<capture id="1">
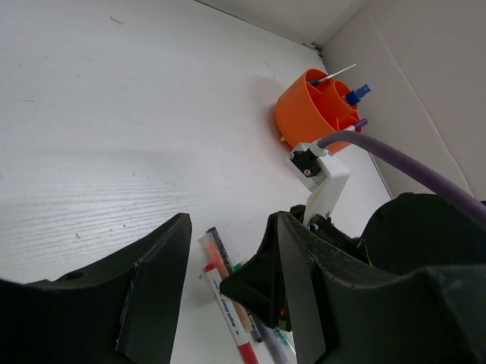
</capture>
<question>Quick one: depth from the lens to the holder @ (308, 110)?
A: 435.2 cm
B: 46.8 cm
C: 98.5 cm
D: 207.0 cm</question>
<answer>B</answer>
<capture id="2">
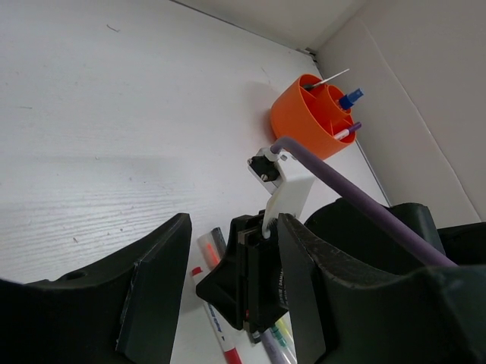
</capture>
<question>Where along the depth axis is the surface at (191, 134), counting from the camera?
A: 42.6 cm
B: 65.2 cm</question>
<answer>A</answer>
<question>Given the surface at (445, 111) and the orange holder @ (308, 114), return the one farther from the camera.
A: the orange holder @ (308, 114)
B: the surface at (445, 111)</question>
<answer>B</answer>
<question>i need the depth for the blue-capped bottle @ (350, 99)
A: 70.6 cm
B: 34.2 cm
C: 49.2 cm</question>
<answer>C</answer>
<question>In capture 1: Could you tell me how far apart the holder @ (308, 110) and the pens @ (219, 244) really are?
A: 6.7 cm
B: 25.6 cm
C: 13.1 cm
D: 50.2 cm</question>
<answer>B</answer>
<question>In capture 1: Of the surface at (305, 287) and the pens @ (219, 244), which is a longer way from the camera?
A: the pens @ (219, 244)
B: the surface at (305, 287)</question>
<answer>A</answer>
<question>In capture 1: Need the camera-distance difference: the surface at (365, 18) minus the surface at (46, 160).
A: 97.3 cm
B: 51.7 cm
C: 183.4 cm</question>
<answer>B</answer>
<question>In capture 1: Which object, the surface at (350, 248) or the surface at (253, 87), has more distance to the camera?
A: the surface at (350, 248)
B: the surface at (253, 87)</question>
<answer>B</answer>
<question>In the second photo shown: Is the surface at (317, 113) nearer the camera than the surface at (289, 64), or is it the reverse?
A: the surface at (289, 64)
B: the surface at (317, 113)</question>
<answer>B</answer>
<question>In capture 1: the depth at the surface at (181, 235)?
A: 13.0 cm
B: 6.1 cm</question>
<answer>A</answer>
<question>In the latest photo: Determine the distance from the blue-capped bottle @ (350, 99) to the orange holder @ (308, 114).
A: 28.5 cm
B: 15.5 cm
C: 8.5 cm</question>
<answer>C</answer>
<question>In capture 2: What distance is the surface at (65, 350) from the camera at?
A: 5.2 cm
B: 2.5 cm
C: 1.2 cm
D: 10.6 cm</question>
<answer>A</answer>
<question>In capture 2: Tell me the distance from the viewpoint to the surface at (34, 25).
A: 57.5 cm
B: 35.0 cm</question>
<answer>B</answer>
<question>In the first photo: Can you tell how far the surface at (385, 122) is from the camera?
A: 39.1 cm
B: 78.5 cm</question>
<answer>B</answer>
